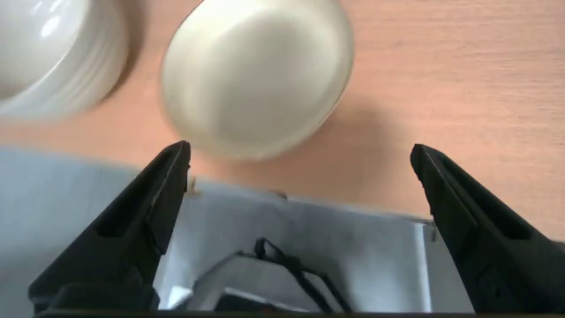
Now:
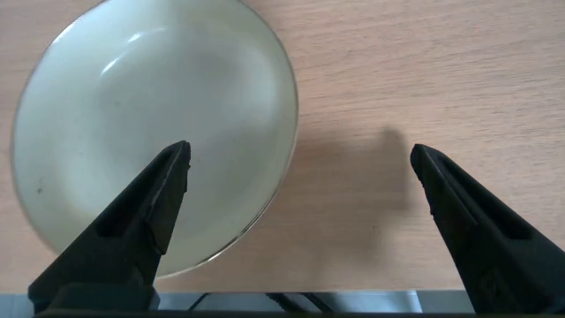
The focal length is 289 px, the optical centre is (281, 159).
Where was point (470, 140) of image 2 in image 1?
[475, 117]
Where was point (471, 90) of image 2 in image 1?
[487, 82]
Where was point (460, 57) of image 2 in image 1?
[484, 57]
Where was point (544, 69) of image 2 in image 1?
[551, 74]
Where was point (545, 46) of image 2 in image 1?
[557, 56]
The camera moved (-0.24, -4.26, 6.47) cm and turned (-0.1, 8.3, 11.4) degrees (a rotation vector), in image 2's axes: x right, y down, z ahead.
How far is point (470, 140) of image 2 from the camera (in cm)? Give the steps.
In image 1: (475, 117)
Lens distortion: small
Without the rotation = (475, 117) rotated by (0.1, -8.3, -11.4) degrees = (409, 89)
Shift in x = 409 - 470 = -61 px
Pixels from centre = 409 - 281 = 128 px
Depth = (focal length * move right - pixels from centre * move ahead) / shift = (289 * (-0.24) - 128 * 6.47) / (-61) = (-69.36 - 828.16) / (-61) = -897.52 / (-61) = 14.7 cm
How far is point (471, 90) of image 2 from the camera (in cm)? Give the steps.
In image 1: (487, 82)
Lens distortion: small
Without the rotation = (487, 82) rotated by (0.1, -8.3, -11.4) degrees = (413, 56)
Shift in x = 413 - 471 = -58 px
Pixels from centre = 413 - 281 = 132 px
Depth = (focal length * move right - pixels from centre * move ahead) / shift = (289 * (-0.24) - 132 * 6.47) / (-58) = (-69.36 - 854.04) / (-58) = -923.4 / (-58) = 15.9 cm
